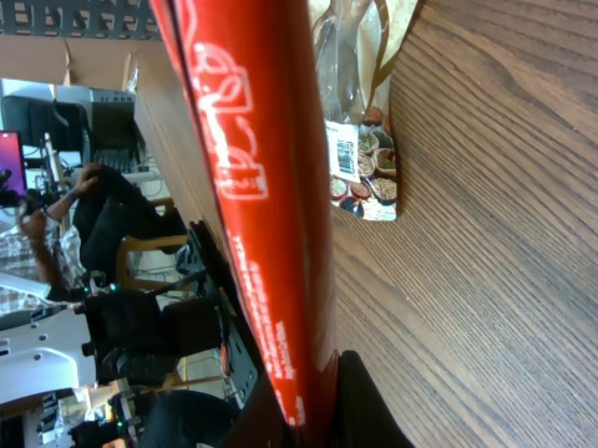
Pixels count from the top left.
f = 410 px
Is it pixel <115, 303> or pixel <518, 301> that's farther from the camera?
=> pixel <115, 303>
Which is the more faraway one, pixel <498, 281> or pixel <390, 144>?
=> pixel <390, 144>
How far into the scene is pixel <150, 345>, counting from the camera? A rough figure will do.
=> 0.43 m
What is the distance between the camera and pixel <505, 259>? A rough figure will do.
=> 0.22 m
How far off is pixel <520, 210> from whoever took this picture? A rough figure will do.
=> 0.21 m
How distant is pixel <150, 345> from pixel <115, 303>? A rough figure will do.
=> 0.06 m
